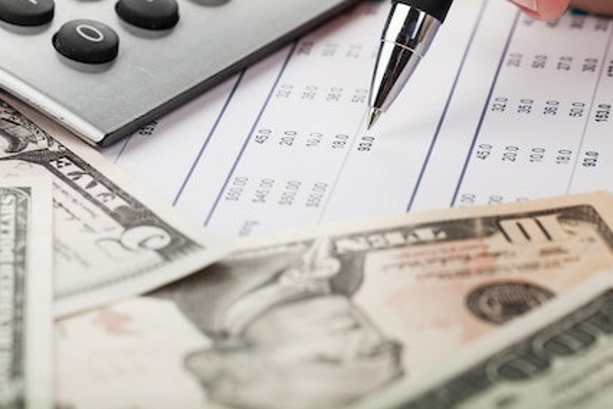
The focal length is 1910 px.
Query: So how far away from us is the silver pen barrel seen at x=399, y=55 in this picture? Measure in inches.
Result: The camera is 13.8 inches from the silver pen barrel seen at x=399, y=55.
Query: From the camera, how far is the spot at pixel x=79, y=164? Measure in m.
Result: I'd estimate 0.343 meters.
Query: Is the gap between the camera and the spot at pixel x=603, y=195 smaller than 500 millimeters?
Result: yep
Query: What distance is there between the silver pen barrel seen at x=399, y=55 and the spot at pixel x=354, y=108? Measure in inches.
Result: Estimated: 0.7 inches.
